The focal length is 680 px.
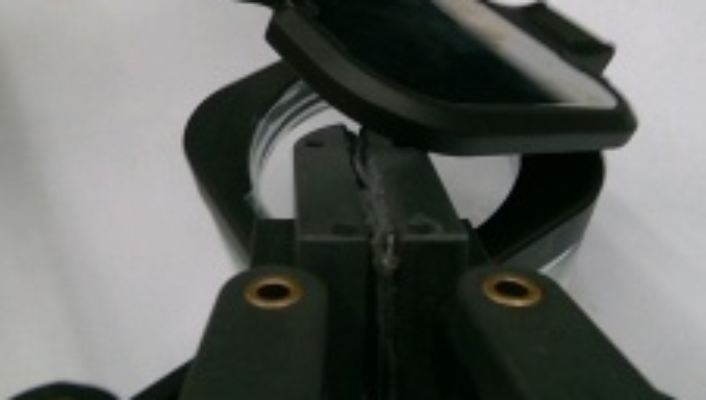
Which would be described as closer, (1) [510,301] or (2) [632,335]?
(1) [510,301]

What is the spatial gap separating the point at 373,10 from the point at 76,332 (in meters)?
0.16

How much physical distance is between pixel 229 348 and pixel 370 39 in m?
0.05

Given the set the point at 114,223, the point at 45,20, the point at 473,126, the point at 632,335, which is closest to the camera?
the point at 473,126

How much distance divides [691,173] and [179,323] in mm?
176

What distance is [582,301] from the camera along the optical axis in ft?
0.69

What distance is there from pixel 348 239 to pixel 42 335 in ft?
0.57

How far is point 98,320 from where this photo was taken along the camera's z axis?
21.5 cm

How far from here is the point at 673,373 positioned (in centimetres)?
19.8

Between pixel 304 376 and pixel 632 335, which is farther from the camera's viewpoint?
pixel 632 335

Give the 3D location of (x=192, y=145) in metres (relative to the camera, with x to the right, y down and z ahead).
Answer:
(-0.036, -0.012, 0.147)

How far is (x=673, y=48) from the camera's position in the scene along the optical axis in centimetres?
27.6

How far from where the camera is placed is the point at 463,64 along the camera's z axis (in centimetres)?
10.1

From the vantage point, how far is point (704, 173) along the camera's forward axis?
0.781 ft

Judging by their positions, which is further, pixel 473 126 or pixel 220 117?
pixel 220 117

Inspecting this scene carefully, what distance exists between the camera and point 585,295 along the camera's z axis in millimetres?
212

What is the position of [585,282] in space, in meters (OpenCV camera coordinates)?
(0.070, 0.024, 0.215)

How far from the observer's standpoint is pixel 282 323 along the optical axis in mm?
64

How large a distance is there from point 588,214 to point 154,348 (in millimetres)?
136

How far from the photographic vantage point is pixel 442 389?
0.251ft

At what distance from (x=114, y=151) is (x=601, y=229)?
178 mm

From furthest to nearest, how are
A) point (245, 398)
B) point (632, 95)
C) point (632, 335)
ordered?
point (632, 95) > point (632, 335) > point (245, 398)

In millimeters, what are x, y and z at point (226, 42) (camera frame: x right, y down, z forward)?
(-57, -71, 296)
